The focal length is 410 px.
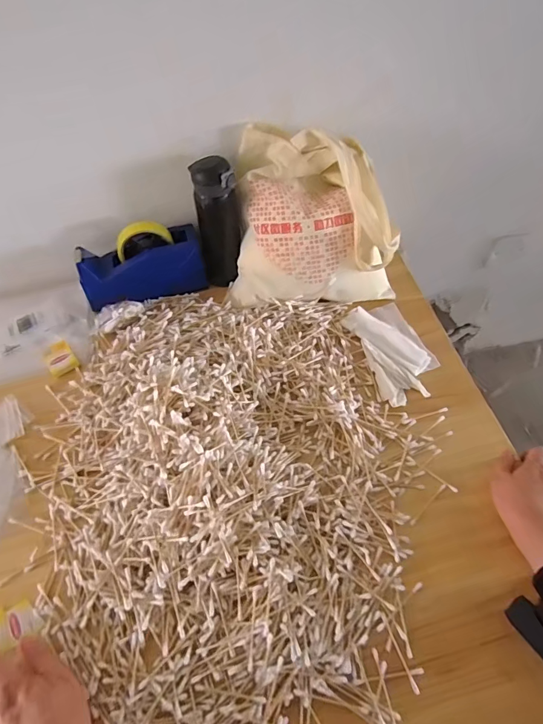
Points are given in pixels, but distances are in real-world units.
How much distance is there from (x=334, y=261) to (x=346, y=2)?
705 mm

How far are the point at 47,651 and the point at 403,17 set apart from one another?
1254 mm

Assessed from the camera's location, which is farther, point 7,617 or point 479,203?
point 479,203

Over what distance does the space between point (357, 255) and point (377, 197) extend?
0.090 meters

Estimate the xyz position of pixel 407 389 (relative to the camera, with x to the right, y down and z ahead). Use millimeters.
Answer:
(205, 41, 619)

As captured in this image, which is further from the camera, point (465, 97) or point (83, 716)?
point (465, 97)

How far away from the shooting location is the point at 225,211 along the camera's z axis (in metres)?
0.646

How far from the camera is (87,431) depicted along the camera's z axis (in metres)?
0.576

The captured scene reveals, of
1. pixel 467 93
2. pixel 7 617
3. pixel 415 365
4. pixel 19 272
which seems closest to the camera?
pixel 7 617

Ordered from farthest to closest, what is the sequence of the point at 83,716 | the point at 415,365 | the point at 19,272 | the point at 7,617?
the point at 19,272 > the point at 415,365 > the point at 7,617 > the point at 83,716

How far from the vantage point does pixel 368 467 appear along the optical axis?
536 mm

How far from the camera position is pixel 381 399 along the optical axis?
23.90 inches

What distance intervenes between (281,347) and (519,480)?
35.6 centimetres

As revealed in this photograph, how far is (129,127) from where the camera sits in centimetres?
59.9

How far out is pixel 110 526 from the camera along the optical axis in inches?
19.89

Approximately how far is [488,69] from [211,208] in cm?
69.4

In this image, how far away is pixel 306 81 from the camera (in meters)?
1.071

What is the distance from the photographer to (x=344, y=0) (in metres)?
0.918

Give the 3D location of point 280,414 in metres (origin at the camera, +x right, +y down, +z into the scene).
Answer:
(0.012, 0.074, 0.584)

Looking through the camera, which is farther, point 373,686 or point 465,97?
point 465,97

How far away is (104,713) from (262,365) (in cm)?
42.3

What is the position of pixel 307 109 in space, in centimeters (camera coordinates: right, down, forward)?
(9.8, -68.9, 112.1)

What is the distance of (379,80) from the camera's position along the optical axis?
99.6cm
